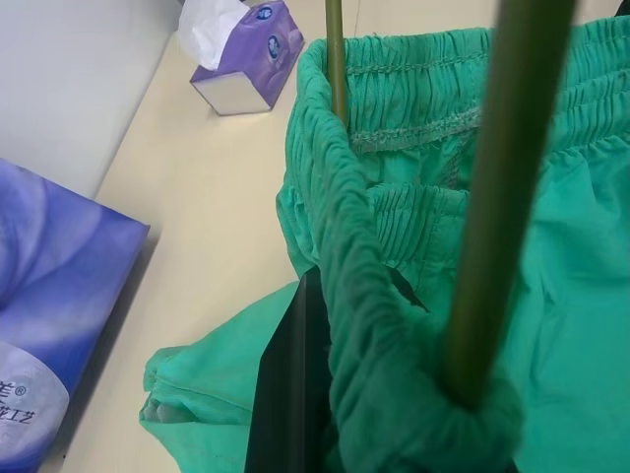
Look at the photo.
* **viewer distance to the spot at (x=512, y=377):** 16 cm
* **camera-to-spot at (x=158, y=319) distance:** 36 cm
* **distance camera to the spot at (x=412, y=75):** 12 cm
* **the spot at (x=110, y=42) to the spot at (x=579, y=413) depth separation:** 43 cm
